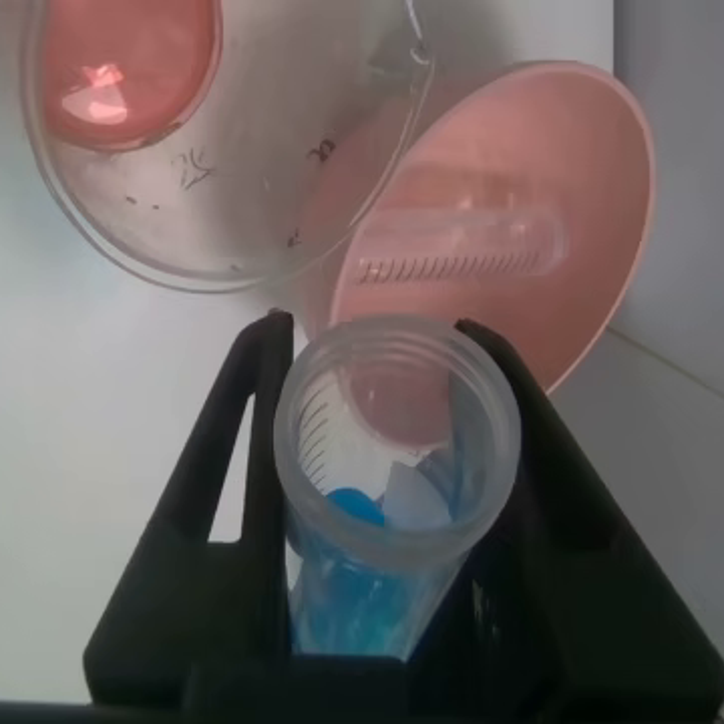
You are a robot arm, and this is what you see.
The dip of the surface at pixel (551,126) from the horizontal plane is 65°.
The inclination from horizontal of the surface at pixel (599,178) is 70°.
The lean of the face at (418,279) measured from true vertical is 83°.
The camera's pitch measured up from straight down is 48°.
